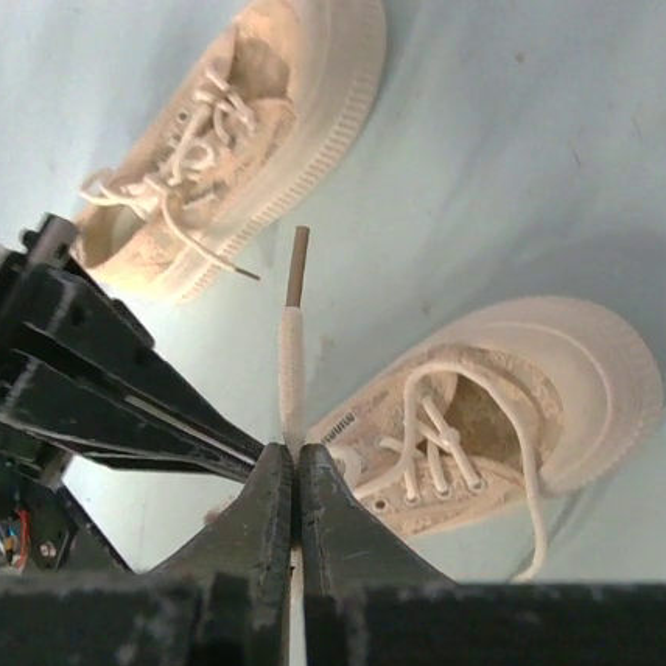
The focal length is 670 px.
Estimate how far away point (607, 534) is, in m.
0.325
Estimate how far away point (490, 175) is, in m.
0.347
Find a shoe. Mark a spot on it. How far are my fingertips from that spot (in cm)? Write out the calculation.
Where the fingertips would meet: pixel (296, 455), depth ≈ 14.9 cm
Shoe: pixel (254, 128), depth ≈ 37.6 cm
Forward = object depth - fingertip depth = 37.6 - 14.9 = 22.7 cm
Right of the fingertips ≈ -2.5 cm
Down from the fingertips ≈ -15.6 cm
Straight-line distance = √(forward² + right² + down²) = √(22.7² + (-2.5)² + (-15.6)²) = 27.7 cm
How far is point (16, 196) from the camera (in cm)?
62.3
